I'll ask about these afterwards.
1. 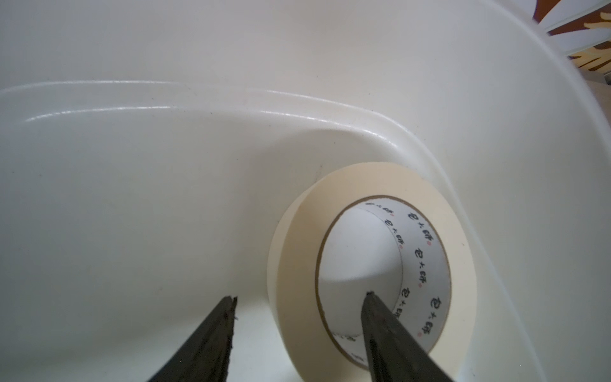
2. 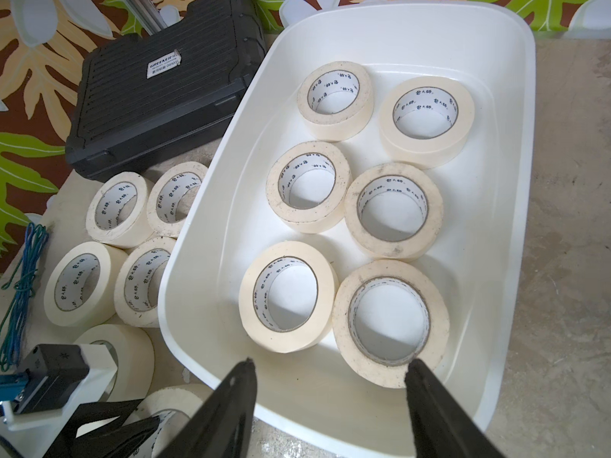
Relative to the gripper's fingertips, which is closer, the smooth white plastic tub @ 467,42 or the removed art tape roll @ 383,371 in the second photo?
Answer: The removed art tape roll.
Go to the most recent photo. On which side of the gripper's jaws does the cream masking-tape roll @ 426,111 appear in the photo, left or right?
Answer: Right.
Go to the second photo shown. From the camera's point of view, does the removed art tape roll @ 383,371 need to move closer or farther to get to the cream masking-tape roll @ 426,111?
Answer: Farther.
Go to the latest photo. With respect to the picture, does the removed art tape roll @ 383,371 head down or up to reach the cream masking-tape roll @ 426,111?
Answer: Up.
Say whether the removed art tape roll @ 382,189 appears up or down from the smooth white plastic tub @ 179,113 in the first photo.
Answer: Down.
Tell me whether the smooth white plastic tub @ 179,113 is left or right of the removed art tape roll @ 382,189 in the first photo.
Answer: Left.
